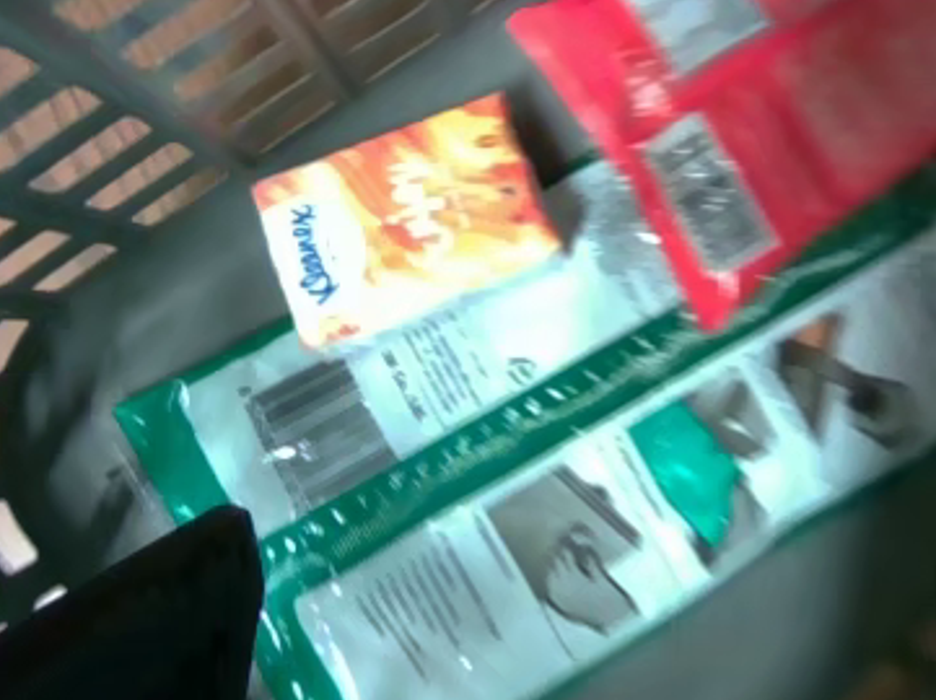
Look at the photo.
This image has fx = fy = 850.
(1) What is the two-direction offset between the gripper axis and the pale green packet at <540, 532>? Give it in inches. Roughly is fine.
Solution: 1 in to the left, 4 in down.
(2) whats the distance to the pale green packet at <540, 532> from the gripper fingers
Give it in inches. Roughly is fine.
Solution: 6 in.
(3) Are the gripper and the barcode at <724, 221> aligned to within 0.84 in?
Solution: No.
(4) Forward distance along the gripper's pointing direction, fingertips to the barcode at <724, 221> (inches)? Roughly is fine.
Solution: 6 in.
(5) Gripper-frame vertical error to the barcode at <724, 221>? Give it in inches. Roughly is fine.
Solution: 1 in down.
